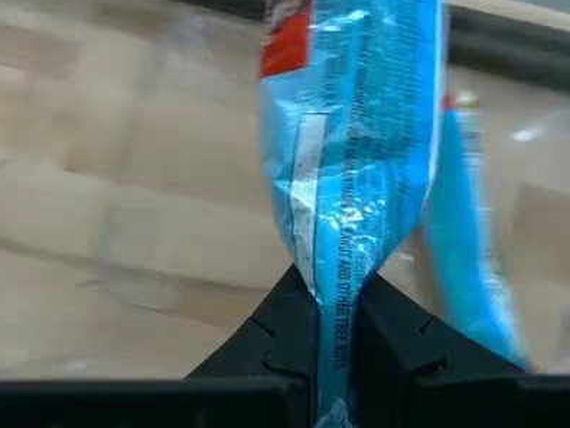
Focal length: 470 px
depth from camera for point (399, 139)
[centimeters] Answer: 8.7 centimeters.
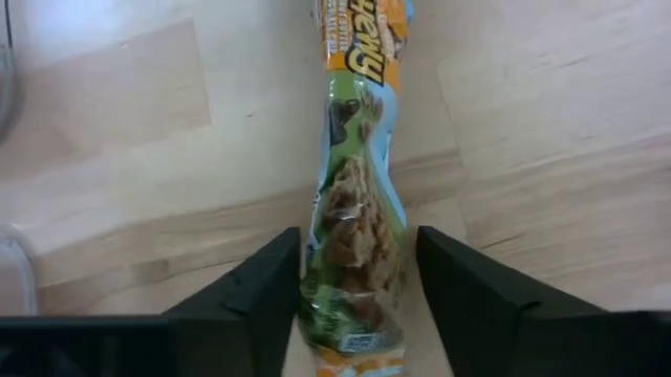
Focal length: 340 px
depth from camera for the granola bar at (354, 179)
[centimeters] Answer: 8.6 centimeters.
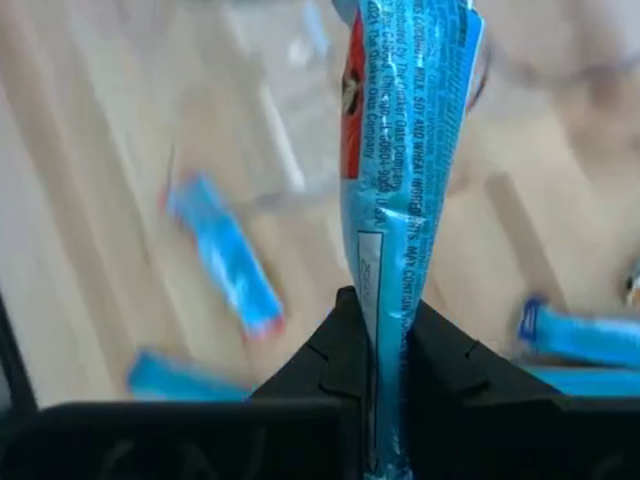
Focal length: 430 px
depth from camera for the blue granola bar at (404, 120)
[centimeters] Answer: 7.7 centimeters.
